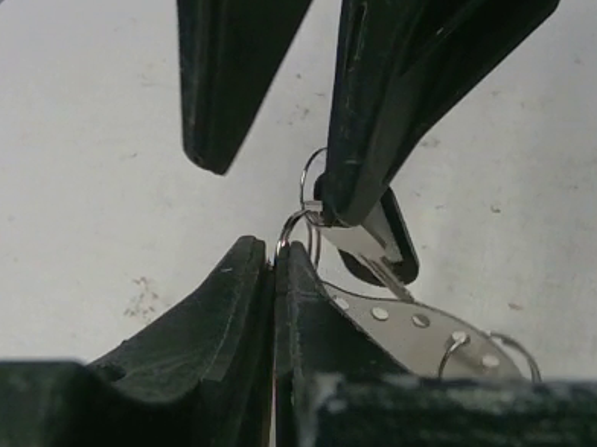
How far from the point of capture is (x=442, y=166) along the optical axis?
15.68 inches

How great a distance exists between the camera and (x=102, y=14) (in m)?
0.598

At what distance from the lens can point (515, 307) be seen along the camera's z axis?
331 mm

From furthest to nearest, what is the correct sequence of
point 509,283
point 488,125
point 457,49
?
point 488,125
point 509,283
point 457,49

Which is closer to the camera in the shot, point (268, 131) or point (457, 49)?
point (457, 49)

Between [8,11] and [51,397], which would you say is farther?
[8,11]

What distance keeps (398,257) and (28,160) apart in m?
0.381

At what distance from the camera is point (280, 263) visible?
127 mm

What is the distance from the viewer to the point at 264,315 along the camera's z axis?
0.383 feet

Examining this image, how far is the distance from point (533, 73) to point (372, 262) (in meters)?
0.309

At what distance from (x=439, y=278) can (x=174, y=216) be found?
170 millimetres

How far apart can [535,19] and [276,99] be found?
325 millimetres

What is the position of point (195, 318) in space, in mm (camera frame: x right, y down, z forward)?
(-15, 14, 96)

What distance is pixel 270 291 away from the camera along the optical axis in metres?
0.124

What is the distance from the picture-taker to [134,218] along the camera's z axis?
42.6 centimetres

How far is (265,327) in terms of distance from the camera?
0.116m

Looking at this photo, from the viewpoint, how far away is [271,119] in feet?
1.500

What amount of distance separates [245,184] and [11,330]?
164 millimetres

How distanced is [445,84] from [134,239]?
0.296 metres

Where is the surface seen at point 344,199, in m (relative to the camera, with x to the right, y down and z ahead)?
(0.010, -0.005, 0.141)

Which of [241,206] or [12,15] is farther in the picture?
[12,15]

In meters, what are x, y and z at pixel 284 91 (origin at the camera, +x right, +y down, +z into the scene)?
(-0.010, -0.096, 0.472)

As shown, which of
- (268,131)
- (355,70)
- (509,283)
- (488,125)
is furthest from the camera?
(268,131)
